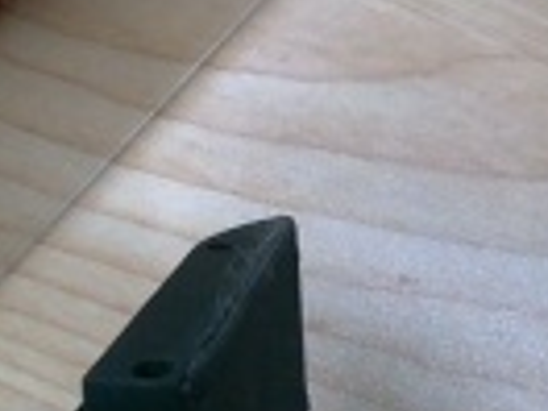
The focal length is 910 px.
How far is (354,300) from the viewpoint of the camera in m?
0.124

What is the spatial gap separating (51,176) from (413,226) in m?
0.057

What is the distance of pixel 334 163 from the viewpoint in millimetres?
138

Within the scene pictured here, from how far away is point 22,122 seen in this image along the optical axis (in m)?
0.157

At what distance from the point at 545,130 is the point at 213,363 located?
0.254 feet

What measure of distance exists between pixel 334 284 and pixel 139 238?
3.1 cm

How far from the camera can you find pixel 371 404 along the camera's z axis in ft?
0.376

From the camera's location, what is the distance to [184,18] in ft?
0.536

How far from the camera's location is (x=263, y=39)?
0.512ft

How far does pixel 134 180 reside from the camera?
0.477ft

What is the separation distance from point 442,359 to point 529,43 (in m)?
0.057

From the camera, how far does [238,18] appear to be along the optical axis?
16.0 cm

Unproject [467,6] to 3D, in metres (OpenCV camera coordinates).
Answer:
(0.032, -0.034, 0.150)

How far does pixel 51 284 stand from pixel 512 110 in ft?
0.236

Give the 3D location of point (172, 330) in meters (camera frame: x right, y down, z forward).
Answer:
(-0.008, 0.010, 0.077)

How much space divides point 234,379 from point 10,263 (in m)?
0.073

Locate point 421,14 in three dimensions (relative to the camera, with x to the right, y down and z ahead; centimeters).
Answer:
(2.5, -3.2, 15.1)

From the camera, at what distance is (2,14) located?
0.174 m
